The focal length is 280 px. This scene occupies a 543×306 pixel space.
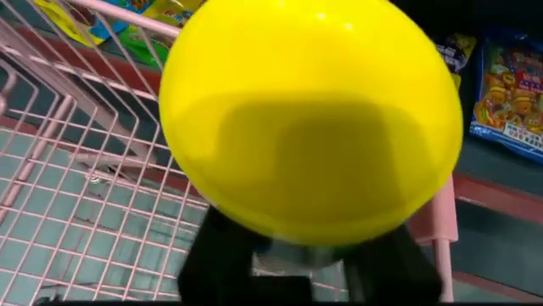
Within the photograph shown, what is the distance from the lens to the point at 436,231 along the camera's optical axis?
145 mm

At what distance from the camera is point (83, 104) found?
336mm

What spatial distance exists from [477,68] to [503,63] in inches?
1.61

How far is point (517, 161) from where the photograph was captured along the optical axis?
0.407 m

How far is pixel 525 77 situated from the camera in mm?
436

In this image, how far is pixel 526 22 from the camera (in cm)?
46.2

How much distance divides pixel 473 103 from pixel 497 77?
0.057 metres

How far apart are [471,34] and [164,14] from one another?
0.515 m

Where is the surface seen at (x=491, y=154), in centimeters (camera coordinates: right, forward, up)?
(32.2, 40.7, 0.5)

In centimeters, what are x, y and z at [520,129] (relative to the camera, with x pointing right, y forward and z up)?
(35.8, 40.0, 4.0)

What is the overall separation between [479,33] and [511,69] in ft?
0.267

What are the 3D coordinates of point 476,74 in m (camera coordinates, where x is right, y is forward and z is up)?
(0.324, 0.440, 0.133)

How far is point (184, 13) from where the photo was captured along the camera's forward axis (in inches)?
16.80

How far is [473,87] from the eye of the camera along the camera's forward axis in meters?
0.436

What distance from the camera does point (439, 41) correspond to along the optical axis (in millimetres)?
476

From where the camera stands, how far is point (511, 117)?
1.330 feet
